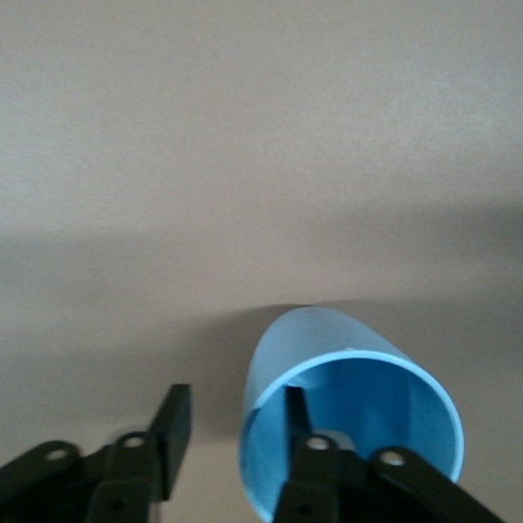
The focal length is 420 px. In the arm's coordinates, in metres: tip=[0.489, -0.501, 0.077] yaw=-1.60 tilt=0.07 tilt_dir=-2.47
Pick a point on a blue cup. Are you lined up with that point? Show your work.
Blue cup: at (347, 421)
Going straight down, the gripper lands at: (236, 425)
Error right in the image ~ 0.055 m
Error up in the image ~ -0.023 m
Image right, in the arm's axes = (cos(yaw), sin(yaw)) = (cos(-1.60), sin(-1.60)) = (-0.029, -1.000)
Image up, in the arm's axes = (-sin(yaw), cos(yaw)) = (1.000, -0.029)
Move = error right * image right + error up * image up = 0.055 * (-0.029, -1.000) + (-0.023) * (1.000, -0.029) = (-0.025, -0.054) m
Target = tip + move = (0.489, -0.501) + (-0.025, -0.054) = (0.464, -0.555) m
Length of the move = sqrt((-0.025)**2 + (-0.054)**2) = 0.060 m
Lined up (within 0.02 m)? 0.060 >= 0.02, so no
